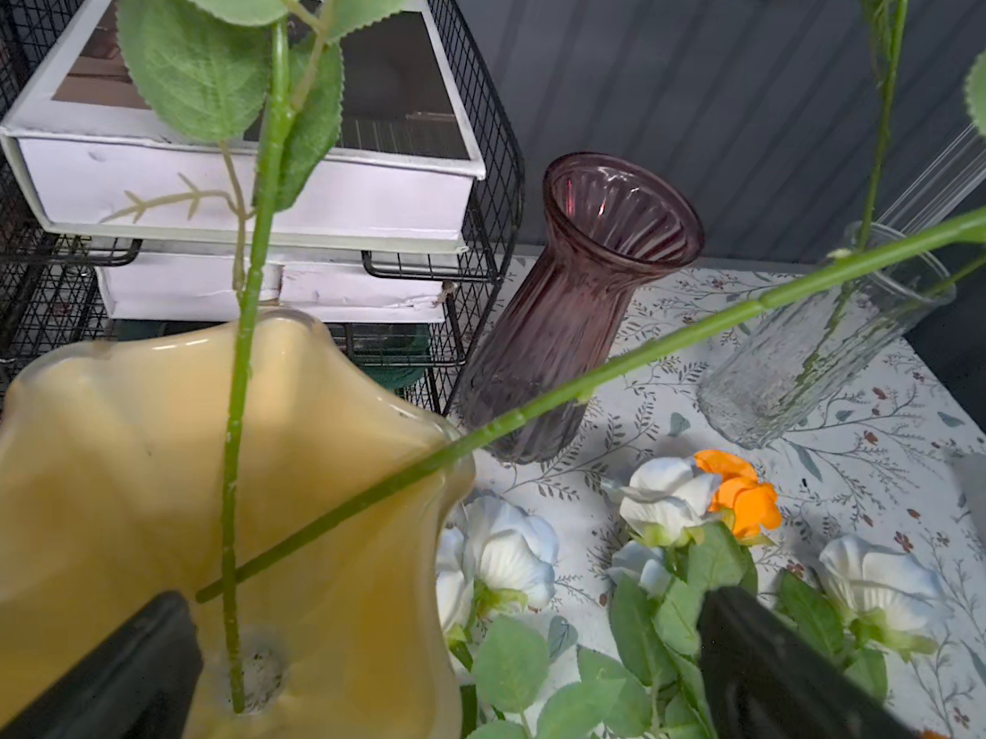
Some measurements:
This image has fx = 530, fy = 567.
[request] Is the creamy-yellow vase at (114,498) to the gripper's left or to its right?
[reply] My answer: left.
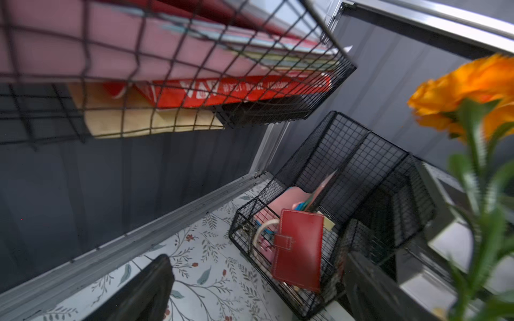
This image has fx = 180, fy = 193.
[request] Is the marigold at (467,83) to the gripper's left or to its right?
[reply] My answer: right.
